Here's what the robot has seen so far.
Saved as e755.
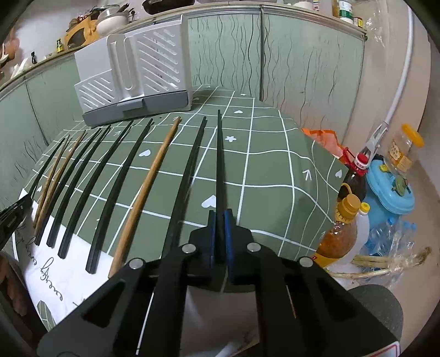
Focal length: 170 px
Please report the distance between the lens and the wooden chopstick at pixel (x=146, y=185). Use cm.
15.6
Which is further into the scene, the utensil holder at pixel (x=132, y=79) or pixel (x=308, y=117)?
pixel (x=308, y=117)
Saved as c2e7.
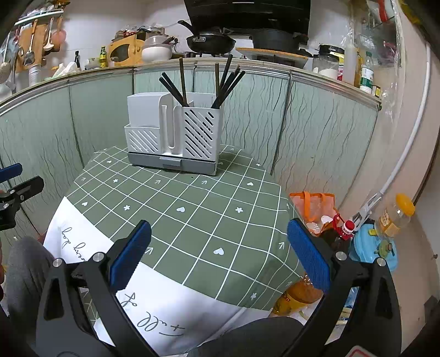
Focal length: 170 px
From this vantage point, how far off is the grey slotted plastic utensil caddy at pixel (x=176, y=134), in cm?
36.9
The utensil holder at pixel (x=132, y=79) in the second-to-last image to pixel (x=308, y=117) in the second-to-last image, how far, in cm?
67.1
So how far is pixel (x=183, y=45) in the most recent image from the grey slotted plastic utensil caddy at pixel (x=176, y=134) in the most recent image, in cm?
132.1
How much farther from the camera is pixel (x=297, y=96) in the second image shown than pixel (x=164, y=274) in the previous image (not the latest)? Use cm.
52.7
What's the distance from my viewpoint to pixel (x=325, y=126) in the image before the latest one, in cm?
63.0
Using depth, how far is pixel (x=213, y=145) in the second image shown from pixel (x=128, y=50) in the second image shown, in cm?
123.1
